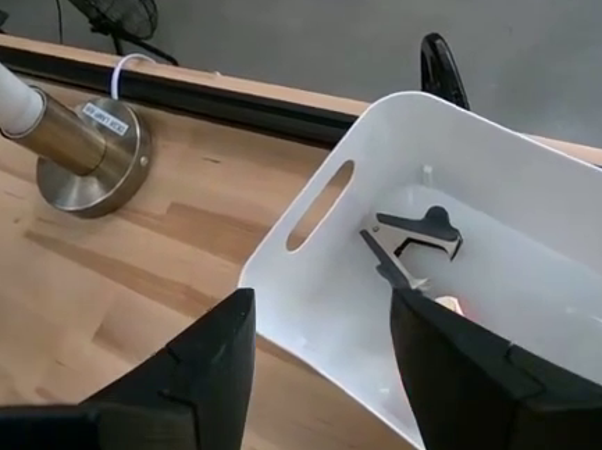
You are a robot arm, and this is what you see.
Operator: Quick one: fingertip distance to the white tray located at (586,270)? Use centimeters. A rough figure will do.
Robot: 19
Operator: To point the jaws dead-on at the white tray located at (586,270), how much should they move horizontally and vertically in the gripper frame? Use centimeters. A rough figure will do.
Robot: 15 right, 5 down
